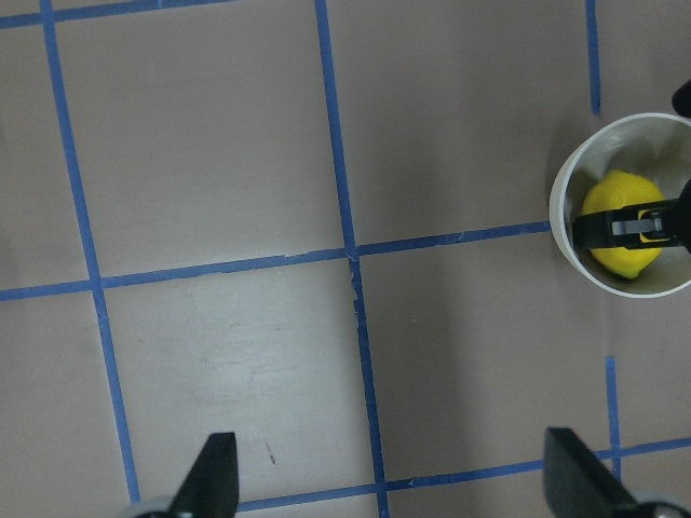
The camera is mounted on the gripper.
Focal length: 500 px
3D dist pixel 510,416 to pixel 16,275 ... 49.1 cm.
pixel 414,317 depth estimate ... 48.4 cm.
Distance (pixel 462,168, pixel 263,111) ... 19.1 cm.
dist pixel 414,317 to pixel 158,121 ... 29.8 cm.
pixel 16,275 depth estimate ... 46.2 cm.
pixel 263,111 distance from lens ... 45.5 cm.
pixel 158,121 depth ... 45.2 cm.
